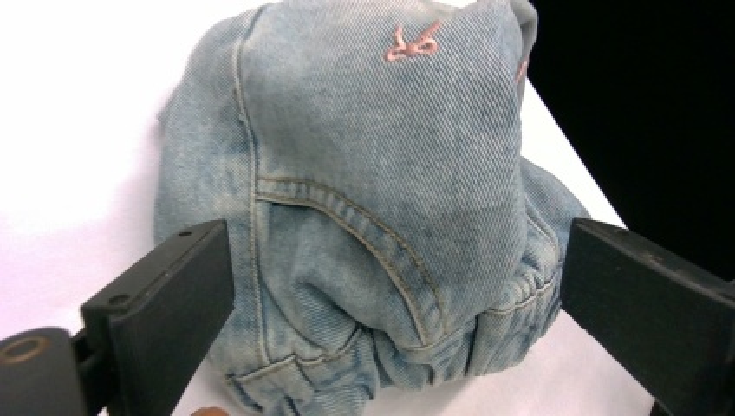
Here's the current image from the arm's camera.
**What's the z-distance of the spot at (77, 28) from the camera in centimeters? No need to be exact. Answer in JSON.**
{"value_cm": 19}

**Is distance camera to the denim garment near (373, 189) smaller than 6 cm? Answer in JSON.**
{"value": false}

**How far away from the viewer does the spot at (364, 169) sit in centimeters? No need to be exact. Answer in JSON.**
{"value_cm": 12}

**Which of the spot at (375, 229) and the spot at (174, 85) is the camera farther from? Answer in JSON.**
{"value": "spot at (174, 85)"}

**Would you say the spot at (347, 345) lies more than 30 cm from where the camera is? Answer in JSON.**
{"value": false}

**Estimate how far from the lens the spot at (104, 198) is. In centimeters, please. No need to be exact. Answer in JSON.**
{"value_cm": 16}

